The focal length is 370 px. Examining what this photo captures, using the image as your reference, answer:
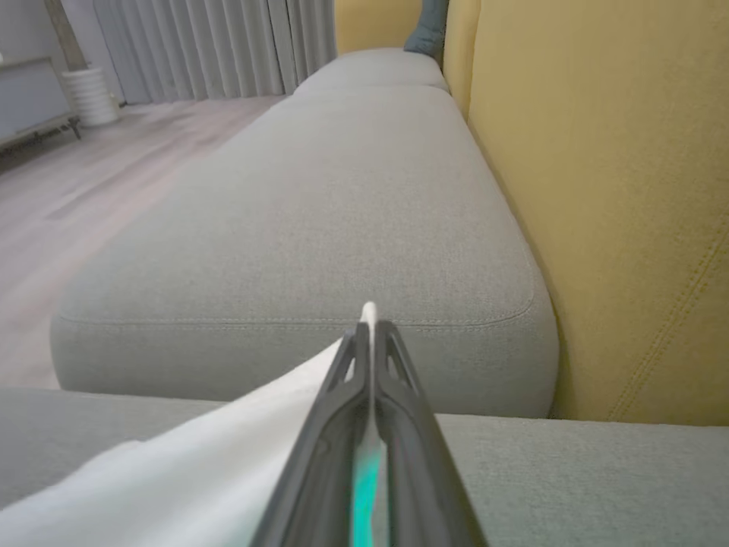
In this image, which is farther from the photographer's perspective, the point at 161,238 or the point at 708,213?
the point at 161,238

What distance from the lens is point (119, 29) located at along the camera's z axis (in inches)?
120.23

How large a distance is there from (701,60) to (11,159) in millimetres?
3179

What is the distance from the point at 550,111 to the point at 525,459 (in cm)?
42.5

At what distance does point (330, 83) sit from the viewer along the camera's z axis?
1.326 metres

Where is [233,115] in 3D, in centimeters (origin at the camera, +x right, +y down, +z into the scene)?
(-93.8, -113.1, 277.6)

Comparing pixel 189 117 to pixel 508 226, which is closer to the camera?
pixel 508 226

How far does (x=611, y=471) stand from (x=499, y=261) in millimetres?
234

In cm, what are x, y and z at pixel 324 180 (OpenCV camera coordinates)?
(-5.6, -12.9, 53.7)

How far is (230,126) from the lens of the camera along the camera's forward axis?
2.505m

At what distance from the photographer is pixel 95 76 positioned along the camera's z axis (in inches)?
105.18

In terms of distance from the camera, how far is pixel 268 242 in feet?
1.370

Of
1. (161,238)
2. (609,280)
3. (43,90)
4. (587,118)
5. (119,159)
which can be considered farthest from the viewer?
(43,90)

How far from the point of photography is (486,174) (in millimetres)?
613

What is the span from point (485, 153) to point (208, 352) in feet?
2.412

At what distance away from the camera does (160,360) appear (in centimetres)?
36.3

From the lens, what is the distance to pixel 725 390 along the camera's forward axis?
0.841ft

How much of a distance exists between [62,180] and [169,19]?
1911 millimetres

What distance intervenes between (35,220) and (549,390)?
186.2cm

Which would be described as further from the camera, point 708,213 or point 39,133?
point 39,133

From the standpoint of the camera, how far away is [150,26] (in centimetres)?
303.8

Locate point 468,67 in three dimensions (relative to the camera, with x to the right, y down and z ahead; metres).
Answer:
(0.331, -0.651, 1.226)

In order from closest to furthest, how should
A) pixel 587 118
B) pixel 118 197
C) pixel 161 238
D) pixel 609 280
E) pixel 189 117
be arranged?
pixel 609 280 < pixel 587 118 < pixel 161 238 < pixel 118 197 < pixel 189 117
